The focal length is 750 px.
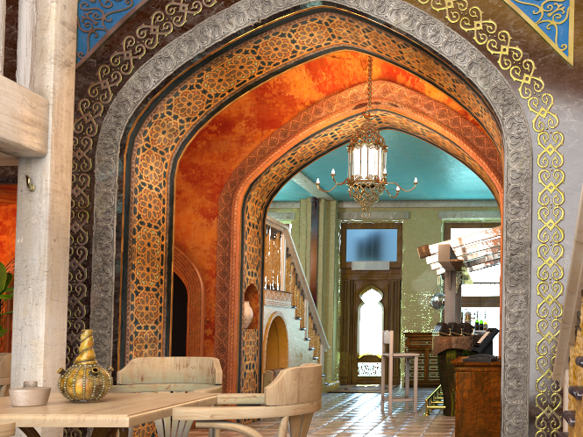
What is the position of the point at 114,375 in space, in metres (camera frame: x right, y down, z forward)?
(-1.59, 1.47, 7.41)

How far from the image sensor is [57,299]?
5436mm

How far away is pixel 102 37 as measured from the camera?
26.0ft

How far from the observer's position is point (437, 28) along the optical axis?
22.9 ft

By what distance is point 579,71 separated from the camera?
6681 millimetres

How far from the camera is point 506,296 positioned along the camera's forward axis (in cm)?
646

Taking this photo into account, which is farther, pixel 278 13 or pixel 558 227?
pixel 278 13

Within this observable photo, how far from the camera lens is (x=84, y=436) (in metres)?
7.41

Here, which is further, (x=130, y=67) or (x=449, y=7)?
(x=130, y=67)

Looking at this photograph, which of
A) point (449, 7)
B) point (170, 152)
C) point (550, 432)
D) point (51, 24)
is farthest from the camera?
point (170, 152)

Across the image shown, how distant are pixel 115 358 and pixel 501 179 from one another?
528 centimetres

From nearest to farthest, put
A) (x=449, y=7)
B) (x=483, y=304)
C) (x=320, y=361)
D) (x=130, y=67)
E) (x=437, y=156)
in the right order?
1. (x=449, y=7)
2. (x=130, y=67)
3. (x=437, y=156)
4. (x=320, y=361)
5. (x=483, y=304)

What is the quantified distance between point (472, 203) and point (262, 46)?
1066 cm

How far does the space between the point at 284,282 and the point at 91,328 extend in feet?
19.2

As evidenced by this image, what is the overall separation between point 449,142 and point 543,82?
12.1 ft

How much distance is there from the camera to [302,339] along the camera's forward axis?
13.9 m

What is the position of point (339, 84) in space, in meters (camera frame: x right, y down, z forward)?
(0.64, -1.80, 10.48)

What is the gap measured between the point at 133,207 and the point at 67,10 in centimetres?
249

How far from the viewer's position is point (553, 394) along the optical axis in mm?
6299

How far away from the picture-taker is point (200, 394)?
4036 millimetres

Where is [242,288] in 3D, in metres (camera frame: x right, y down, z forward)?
(-0.64, 0.97, 10.76)

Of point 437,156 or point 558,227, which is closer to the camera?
point 558,227

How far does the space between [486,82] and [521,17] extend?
717 millimetres
